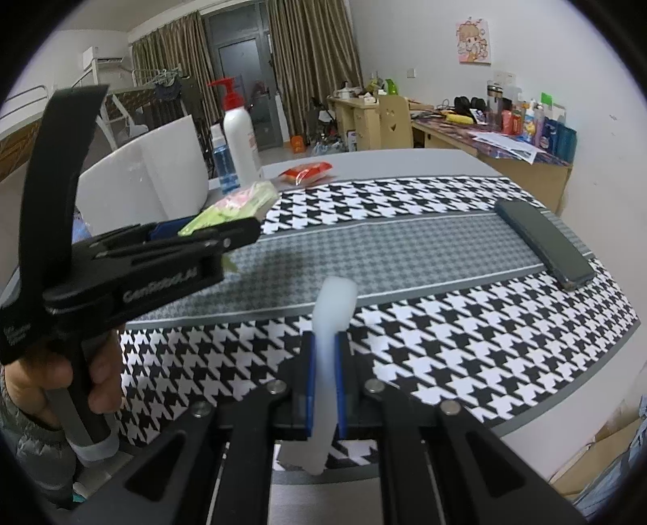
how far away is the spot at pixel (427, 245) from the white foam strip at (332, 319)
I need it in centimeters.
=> About 15.6 centimeters apart.
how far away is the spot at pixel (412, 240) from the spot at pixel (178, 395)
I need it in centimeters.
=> About 25.9 centimeters apart.
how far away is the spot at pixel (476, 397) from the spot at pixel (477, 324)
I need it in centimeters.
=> About 6.1 centimeters apart.
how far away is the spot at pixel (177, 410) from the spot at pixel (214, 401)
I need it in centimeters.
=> About 3.3 centimeters apart.
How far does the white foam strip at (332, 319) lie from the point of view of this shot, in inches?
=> The white foam strip at (332, 319) sits about 5.1 inches away.
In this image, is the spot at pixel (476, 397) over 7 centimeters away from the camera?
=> yep
